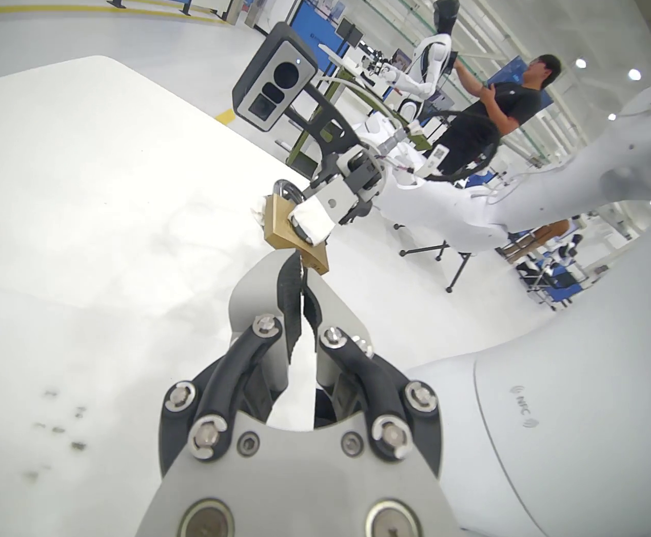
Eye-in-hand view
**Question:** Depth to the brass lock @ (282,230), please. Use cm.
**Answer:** approx. 13 centimetres

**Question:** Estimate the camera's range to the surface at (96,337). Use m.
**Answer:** approx. 0.20 metres

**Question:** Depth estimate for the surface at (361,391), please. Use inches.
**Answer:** approx. 3 inches

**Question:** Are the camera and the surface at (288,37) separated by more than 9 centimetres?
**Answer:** yes

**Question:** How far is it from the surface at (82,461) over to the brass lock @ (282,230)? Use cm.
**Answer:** approx. 23 centimetres

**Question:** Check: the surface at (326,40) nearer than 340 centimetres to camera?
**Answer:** no

